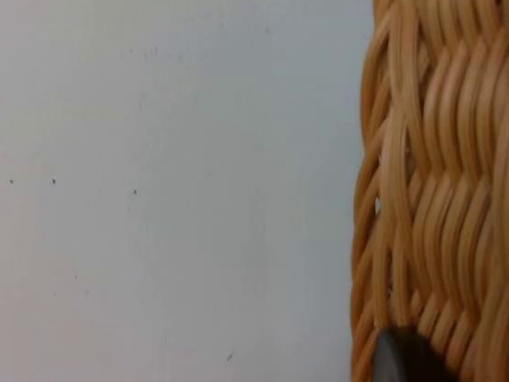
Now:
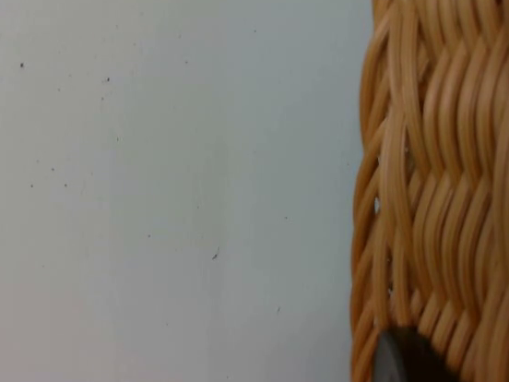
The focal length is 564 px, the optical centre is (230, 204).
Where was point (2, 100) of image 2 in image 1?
[36, 207]
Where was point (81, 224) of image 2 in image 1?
[103, 328]
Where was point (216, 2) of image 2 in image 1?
[246, 112]
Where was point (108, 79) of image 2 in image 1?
[139, 186]
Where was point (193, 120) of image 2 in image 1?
[218, 224]
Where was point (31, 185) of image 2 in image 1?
[58, 290]
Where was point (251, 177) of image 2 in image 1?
[272, 279]
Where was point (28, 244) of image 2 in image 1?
[50, 349]
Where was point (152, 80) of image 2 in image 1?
[181, 186]
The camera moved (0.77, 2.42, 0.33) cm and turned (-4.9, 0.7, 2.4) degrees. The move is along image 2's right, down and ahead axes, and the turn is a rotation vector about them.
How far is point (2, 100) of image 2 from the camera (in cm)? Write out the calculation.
Match in image 1: (36, 207)
Lens distortion: small
With the camera's turn undone = (36, 207) rotated by (4.9, -0.7, -2.4) degrees = (27, 167)
Parallax in y = 167 - 100 = 67 px
Pixels from centre = 167 - 204 = -37 px
Depth = (focal length · move down - pixels from centre · move ahead) / parallax = (564 · 2.42 - (-37) · 0.33) / 67 = (1364.88 - (-12.21)) / 67 = 1377.09 / 67 = 20.6 cm
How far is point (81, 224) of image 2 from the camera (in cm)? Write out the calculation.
Match in image 1: (103, 328)
Lens distortion: small
With the camera's turn undone = (103, 328) rotated by (4.9, -0.7, -2.4) degrees = (102, 284)
Parallax in y = 284 - 224 = 60 px
Pixels from centre = 284 - 204 = 80 px
Depth = (focal length · move down - pixels from centre · move ahead) / parallax = (564 · 2.42 - 80 · 0.33) / 60 = (1364.88 - 26.4) / 60 = 1338.48 / 60 = 22.3 cm
